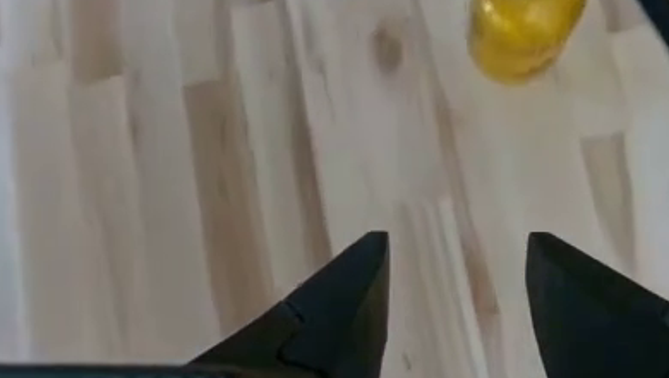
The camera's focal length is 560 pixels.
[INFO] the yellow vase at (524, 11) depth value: 0.261m
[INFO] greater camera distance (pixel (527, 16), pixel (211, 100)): pixel (211, 100)
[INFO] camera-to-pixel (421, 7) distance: 0.393m
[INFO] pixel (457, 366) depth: 0.368m
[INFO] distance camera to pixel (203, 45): 0.424m
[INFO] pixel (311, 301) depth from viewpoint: 0.077m
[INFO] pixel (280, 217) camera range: 0.401m
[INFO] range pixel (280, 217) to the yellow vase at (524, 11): 0.219m
